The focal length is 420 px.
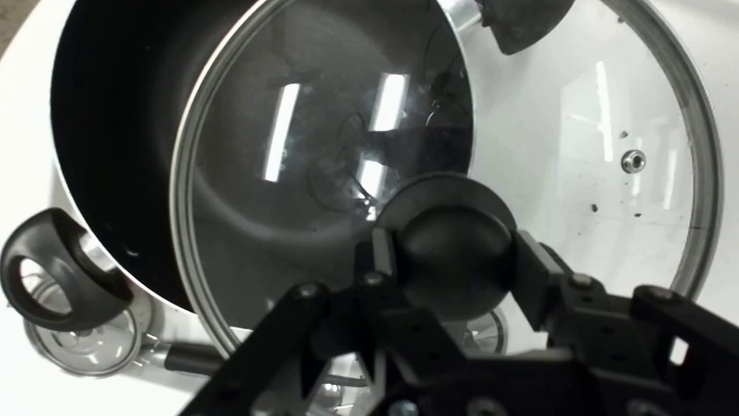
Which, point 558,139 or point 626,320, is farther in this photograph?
point 558,139

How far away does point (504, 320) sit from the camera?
0.356m

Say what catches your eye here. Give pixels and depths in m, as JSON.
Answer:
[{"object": "pot", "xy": [121, 115], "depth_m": 0.301}, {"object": "lid", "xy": [582, 110], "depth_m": 0.320}]

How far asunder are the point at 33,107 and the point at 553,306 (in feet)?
1.365

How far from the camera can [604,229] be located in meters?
0.339

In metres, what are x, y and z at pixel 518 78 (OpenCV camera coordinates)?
(0.111, -0.098, 0.316)

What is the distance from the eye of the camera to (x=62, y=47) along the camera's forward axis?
0.827ft

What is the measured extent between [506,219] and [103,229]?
0.250 metres

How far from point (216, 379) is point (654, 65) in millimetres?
358

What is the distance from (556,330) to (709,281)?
31.8 centimetres

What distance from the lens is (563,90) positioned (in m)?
0.317

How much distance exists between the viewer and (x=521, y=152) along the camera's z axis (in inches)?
12.89

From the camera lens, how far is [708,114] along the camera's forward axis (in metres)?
0.168

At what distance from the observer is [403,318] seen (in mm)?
100

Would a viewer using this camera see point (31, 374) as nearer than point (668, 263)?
No

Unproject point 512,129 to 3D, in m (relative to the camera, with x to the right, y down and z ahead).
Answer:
(0.109, -0.061, 0.324)

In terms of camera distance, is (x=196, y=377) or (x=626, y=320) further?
(x=196, y=377)

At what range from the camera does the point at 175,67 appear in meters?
0.323
